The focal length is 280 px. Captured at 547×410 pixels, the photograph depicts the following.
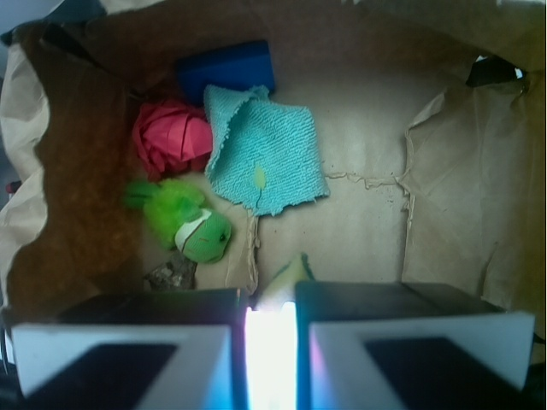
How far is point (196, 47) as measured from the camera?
15.9 centimetres

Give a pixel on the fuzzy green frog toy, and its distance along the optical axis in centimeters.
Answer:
(190, 229), 17.0 centimeters

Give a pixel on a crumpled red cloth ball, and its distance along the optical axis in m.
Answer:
[172,137], 0.165 m

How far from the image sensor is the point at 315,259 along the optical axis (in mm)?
196

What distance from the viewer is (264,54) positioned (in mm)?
162

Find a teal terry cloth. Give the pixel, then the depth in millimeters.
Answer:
(269, 154), 184 millimeters

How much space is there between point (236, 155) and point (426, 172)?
127 millimetres

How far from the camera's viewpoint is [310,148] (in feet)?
0.57

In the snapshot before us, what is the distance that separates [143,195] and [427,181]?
0.19m

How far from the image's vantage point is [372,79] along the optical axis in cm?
19.0

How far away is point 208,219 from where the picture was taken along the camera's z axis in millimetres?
172

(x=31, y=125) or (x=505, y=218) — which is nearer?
(x=31, y=125)

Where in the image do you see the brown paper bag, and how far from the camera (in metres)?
(444, 214), 0.183 metres

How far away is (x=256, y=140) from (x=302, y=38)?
0.07 meters

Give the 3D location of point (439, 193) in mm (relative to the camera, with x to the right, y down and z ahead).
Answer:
(121, -10, 184)

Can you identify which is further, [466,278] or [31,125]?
[466,278]

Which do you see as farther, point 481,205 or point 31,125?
point 481,205

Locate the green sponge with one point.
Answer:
[291, 272]

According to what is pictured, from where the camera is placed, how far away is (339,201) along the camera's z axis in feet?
0.65

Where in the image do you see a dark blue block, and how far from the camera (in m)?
(226, 67), 0.166 m

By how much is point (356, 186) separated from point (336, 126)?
0.146 ft

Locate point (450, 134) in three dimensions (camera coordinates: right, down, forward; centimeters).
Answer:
(12.6, -4.8, 17.9)

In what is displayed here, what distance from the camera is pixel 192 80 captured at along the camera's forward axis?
172 mm
